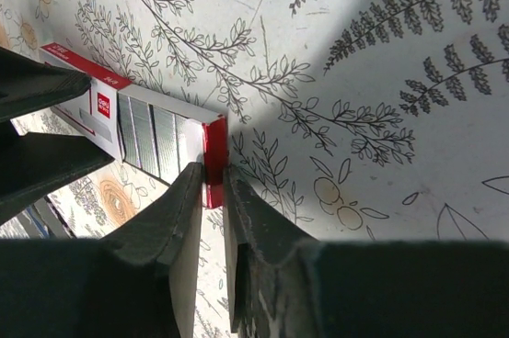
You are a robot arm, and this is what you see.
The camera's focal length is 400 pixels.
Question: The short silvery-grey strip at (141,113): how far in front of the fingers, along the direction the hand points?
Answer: 1.0 in

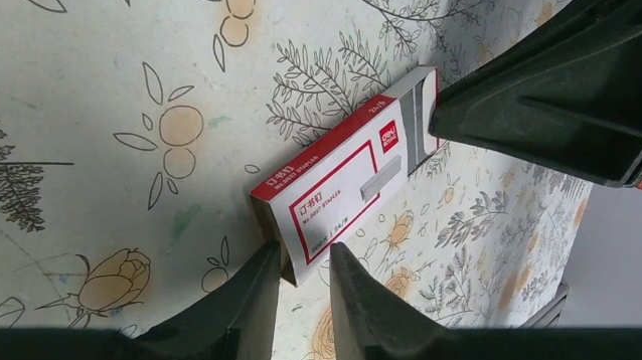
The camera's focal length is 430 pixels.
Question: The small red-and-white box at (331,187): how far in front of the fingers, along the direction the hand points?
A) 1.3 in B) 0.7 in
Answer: B

